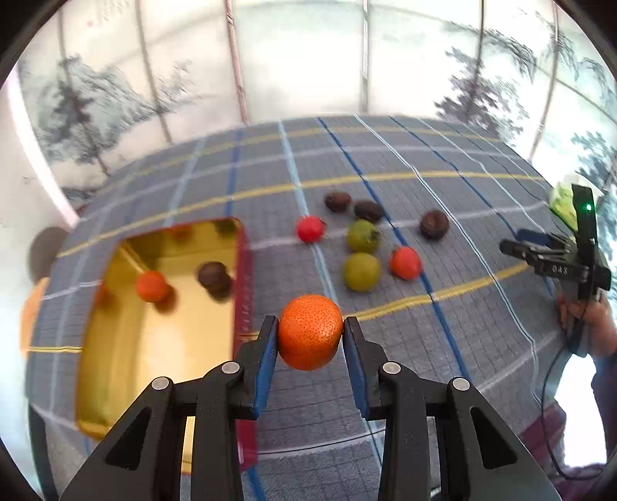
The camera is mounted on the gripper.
If someone denied that the dark wrinkled fruit at pixel x=369, y=211 is farther from the camera than the small orange fruit at pixel x=311, y=320, would they be wrong or right?
Answer: wrong
Which is safer from a crop that removes the bottom part of the photo, the dark wrinkled fruit at pixel x=369, y=211 or the small orange fruit at pixel x=311, y=320?
Answer: the dark wrinkled fruit
